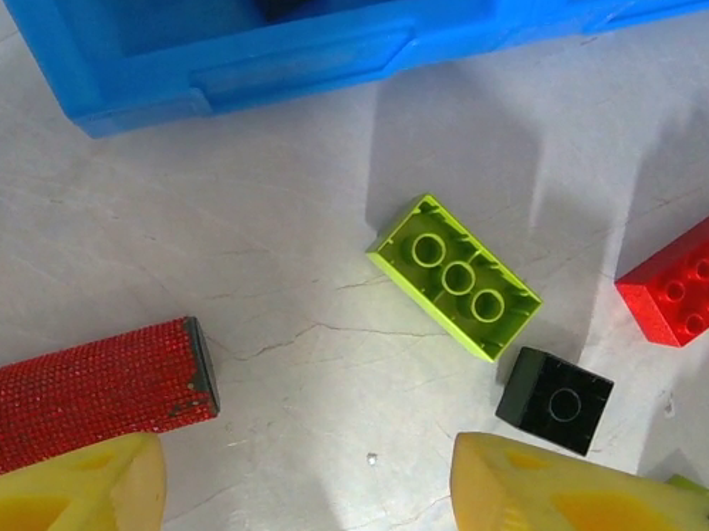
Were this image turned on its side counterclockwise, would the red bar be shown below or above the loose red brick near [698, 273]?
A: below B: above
A
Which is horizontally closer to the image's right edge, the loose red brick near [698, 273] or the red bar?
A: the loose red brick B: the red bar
A
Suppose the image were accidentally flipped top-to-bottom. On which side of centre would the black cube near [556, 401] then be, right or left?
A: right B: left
A
